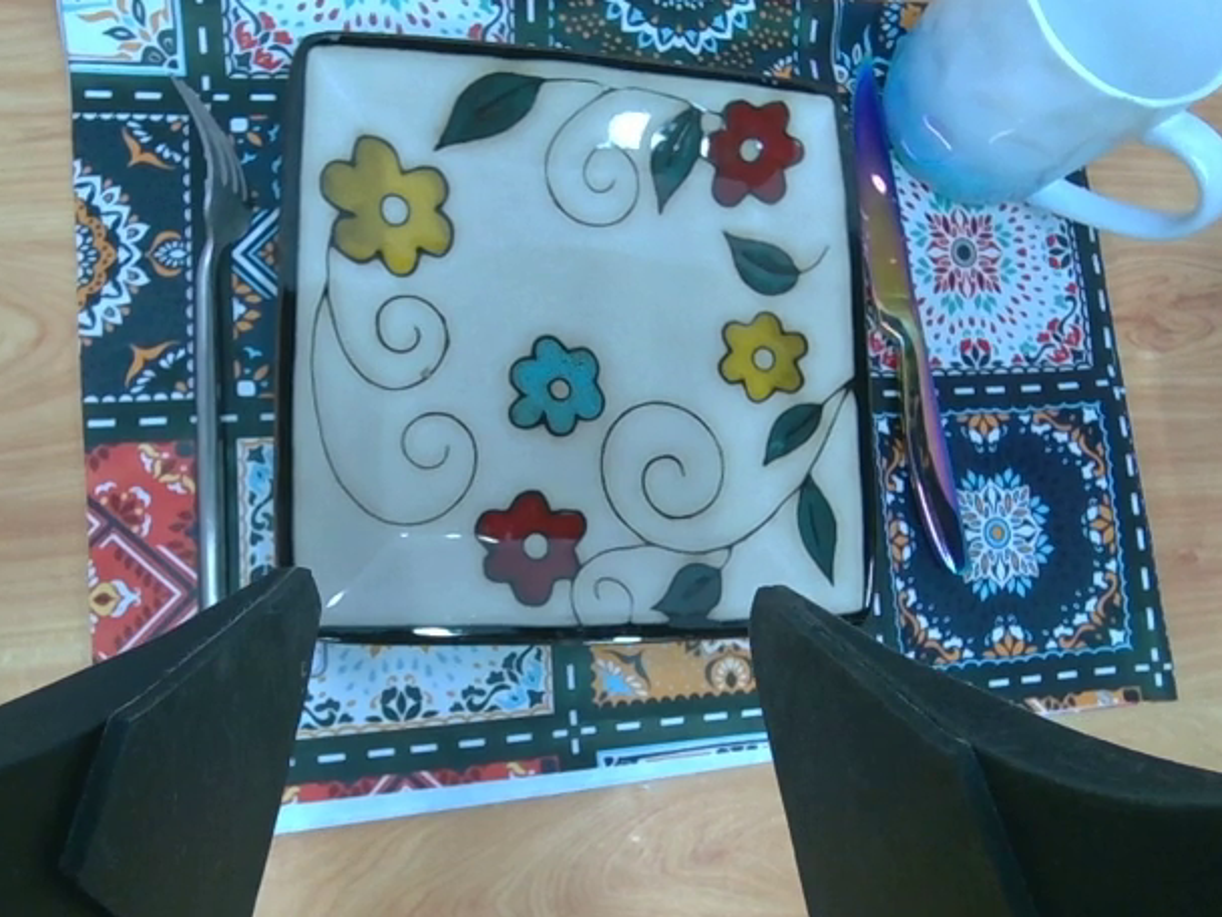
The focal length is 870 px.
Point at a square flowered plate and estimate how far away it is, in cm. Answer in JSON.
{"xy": [575, 330], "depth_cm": 31.5}
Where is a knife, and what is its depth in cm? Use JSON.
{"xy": [905, 362], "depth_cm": 34.5}
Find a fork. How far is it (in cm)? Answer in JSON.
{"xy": [206, 362], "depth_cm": 29.7}
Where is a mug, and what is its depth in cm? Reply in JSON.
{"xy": [1052, 91], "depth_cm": 28.4}
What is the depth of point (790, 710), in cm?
12.6
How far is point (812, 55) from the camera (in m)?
0.355
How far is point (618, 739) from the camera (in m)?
0.307
